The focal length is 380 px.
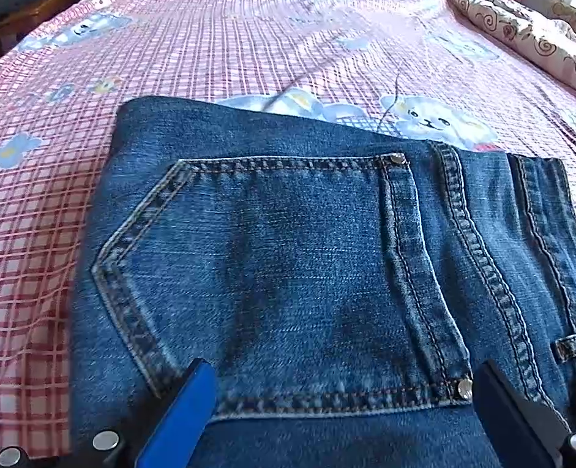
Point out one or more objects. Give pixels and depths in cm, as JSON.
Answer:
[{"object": "folded jeans", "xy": [329, 298], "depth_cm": 13.3}, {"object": "bed", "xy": [280, 18], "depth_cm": 49.1}]

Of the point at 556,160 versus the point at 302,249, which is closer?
the point at 302,249

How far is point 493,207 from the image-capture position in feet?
0.59

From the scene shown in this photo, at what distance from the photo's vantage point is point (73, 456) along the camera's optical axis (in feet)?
0.21

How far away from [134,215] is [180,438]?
81 mm

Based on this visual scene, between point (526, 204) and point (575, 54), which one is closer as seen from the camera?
point (526, 204)

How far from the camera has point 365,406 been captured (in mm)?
110

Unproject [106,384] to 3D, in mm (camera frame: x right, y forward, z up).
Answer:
(-56, 98, -43)

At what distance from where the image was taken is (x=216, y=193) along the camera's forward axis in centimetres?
14.5

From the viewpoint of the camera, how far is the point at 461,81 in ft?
1.37

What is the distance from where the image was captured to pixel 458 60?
0.49 metres

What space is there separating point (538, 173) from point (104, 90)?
34.4 centimetres

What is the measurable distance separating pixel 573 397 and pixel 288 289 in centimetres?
13.5

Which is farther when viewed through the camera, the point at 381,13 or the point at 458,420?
the point at 381,13

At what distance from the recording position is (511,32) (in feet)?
2.20

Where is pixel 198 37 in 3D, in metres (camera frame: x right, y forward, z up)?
(-0.112, 0.396, 0.232)

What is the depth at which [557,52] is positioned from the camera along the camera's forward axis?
58.3 centimetres

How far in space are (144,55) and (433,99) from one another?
30.5cm
